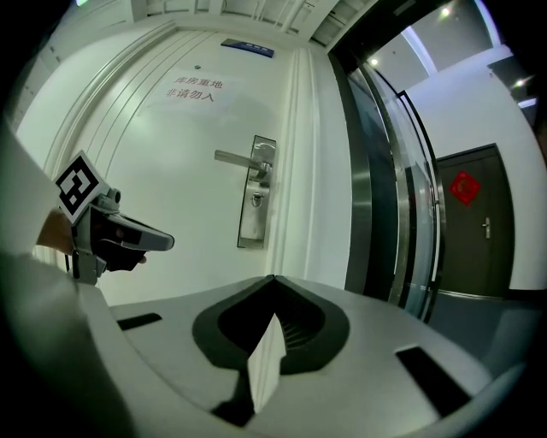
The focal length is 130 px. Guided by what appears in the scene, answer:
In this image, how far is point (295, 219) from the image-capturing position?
34.0cm

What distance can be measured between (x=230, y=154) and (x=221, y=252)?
9.46 inches

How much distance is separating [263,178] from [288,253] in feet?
0.706

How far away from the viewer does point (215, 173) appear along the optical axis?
321mm

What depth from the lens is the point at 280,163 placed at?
1.221 ft

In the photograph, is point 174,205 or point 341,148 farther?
point 341,148

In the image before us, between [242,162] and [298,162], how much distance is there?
0.543ft

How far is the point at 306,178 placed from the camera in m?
0.355

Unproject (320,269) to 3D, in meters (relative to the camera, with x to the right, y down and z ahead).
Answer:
(0.134, 0.158, 0.356)

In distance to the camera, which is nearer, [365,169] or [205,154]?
[205,154]

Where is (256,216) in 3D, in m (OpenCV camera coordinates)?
(-0.048, 0.002, 0.340)

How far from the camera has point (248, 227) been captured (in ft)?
1.090

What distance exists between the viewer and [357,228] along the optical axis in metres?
0.402

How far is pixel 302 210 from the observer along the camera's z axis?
343 mm

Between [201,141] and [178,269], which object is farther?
[201,141]

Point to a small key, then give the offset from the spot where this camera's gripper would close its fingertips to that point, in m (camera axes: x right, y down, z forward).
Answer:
(255,201), offset (-0.046, -0.092, 0.234)

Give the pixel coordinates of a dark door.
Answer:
[469, 223]

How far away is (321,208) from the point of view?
37.2 centimetres

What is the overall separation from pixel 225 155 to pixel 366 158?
18.79 inches
